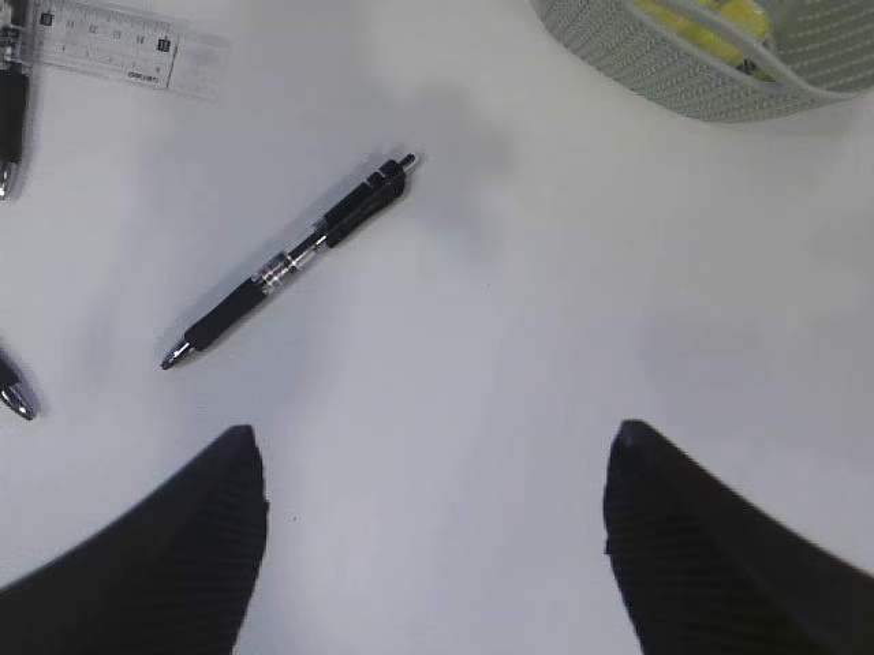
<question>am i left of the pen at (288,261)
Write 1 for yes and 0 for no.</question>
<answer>0</answer>
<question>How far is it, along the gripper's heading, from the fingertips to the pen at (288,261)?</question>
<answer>185 mm</answer>
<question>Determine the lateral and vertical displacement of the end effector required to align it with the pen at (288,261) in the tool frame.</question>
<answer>left by 62 mm, then down by 35 mm</answer>
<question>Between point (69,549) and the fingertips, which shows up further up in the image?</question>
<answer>the fingertips</answer>
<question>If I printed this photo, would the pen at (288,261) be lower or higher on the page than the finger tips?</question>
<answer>higher</answer>
